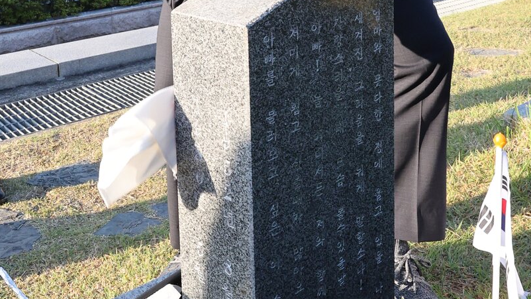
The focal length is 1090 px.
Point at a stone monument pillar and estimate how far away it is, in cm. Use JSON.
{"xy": [279, 241], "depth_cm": 147.2}
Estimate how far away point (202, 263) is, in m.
1.52
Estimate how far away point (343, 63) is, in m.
1.53
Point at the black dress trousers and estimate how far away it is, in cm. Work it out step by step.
Pixel: (409, 108)
Edges: (156, 80), (447, 116)
Size in the image = sqrt((447 - 156)^2 + (116 - 80)^2) = 293 px
Actual size: about 58.2 cm
Distance from the camera = focal length * actual size / size in the image = 1090 * 58.2 / 293 = 216.5 cm
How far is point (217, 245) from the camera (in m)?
1.49
